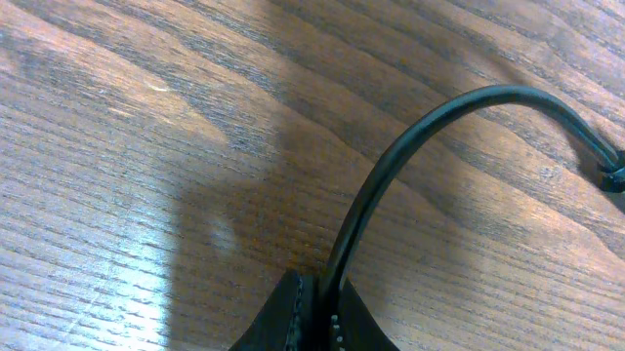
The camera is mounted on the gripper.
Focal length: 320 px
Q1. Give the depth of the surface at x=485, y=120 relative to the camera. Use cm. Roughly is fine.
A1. 11 cm or so.

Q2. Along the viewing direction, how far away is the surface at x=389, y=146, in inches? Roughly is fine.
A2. Approximately 4 in.

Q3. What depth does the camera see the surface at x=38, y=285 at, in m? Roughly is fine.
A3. Roughly 0.09 m from the viewpoint.

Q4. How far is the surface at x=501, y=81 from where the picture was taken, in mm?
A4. Depth: 107 mm.

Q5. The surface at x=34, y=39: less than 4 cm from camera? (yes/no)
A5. No.

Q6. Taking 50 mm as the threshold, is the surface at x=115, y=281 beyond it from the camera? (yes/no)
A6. Yes.

